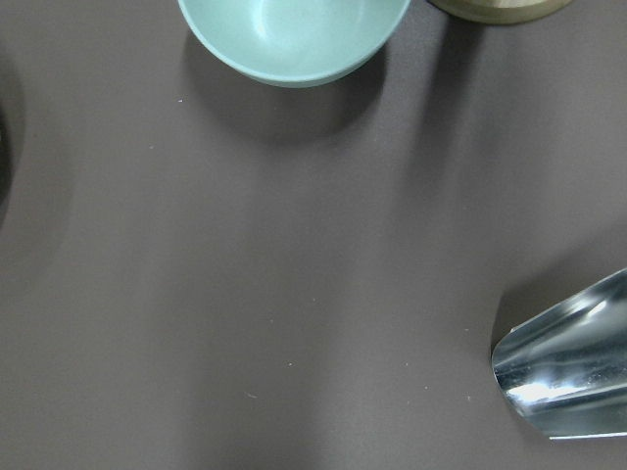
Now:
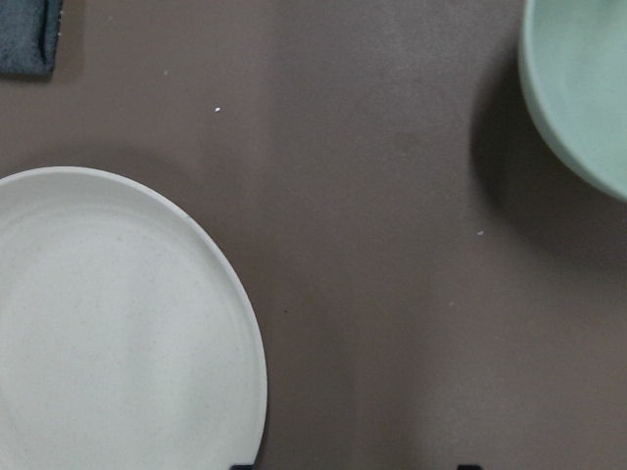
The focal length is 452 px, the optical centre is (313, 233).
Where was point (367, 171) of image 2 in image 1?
[111, 43]
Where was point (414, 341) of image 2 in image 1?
[119, 168]
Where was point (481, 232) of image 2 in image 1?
[179, 99]
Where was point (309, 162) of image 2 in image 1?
[73, 29]
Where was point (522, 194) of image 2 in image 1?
[211, 77]
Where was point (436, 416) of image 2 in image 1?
[123, 224]
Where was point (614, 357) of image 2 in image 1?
[251, 200]
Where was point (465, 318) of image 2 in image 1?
[157, 157]
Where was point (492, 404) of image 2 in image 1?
[163, 221]
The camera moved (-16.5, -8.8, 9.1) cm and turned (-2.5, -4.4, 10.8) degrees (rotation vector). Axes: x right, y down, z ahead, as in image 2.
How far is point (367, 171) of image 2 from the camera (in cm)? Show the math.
Match in image 1: (111, 43)
Lens distortion: small
Corrected for the turn = (111, 43) rotated by (2.5, 4.4, -10.8) degrees = (115, 64)
Shift in x = 115 - 367 = -252 px
Pixels from centre = 115 - 313 = -198 px
Depth = (focal length × move right - pixels from centre × move ahead) / shift = (452 × (-16.5) - (-198) × 9.1) / (-252) = (-7458 - (-1801.8)) / (-252) = -5656.2 / (-252) = 22.4 cm
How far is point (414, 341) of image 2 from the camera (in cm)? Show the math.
Match in image 1: (119, 168)
Lens distortion: small
Corrected for the turn = (119, 168) rotated by (2.5, 4.4, -10.8) degrees = (148, 184)
Shift in x = 148 - 414 = -266 px
Pixels from centre = 148 - 313 = -165 px
Depth = (focal length × move right - pixels from centre × move ahead) / shift = (452 × (-16.5) - (-165) × 9.1) / (-266) = (-7458 - (-1501.5)) / (-266) = -5956.5 / (-266) = 22.4 cm
